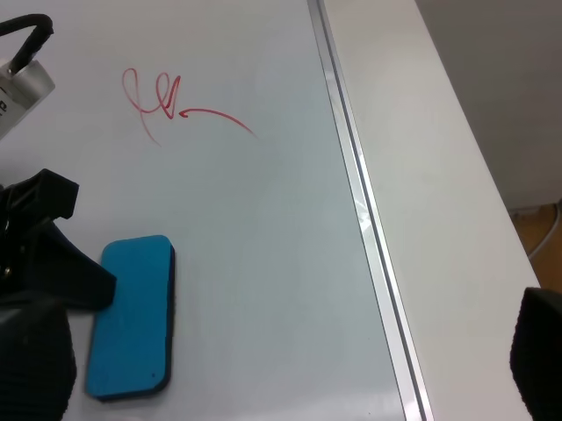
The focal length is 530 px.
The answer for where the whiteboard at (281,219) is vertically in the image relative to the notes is down.
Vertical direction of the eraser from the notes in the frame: down
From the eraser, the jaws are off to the right as seen in the photo.
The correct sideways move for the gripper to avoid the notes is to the right.
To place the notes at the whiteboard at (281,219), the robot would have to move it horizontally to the right in the image.
